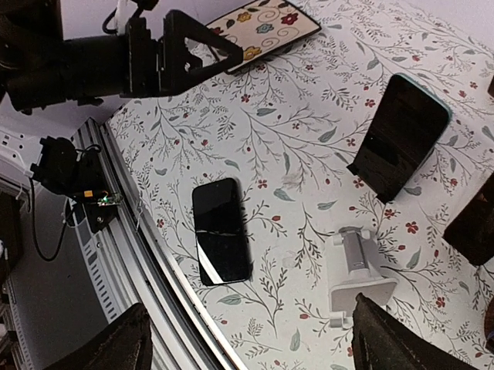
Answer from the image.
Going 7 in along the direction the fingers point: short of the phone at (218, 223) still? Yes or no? Yes
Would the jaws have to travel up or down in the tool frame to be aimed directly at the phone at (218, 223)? Down
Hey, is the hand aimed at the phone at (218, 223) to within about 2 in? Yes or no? No
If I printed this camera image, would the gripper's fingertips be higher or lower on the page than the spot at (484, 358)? Higher
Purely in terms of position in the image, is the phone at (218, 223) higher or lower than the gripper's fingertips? Higher
